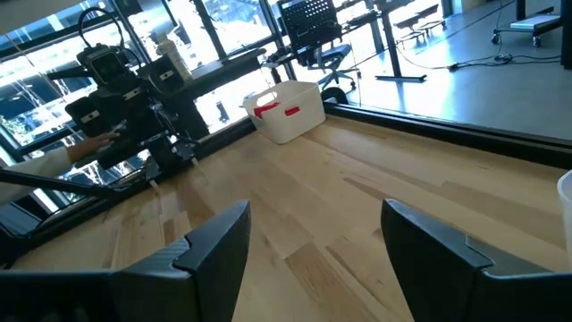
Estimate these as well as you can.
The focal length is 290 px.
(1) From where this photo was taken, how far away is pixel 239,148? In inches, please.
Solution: 28.0 inches
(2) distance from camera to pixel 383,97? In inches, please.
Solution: 121.6 inches
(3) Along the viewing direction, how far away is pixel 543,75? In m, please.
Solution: 2.257 metres
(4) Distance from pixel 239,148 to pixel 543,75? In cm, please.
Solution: 269.5 centimetres
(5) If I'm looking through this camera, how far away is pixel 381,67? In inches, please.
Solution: 152.3 inches
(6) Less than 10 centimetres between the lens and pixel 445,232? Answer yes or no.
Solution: yes
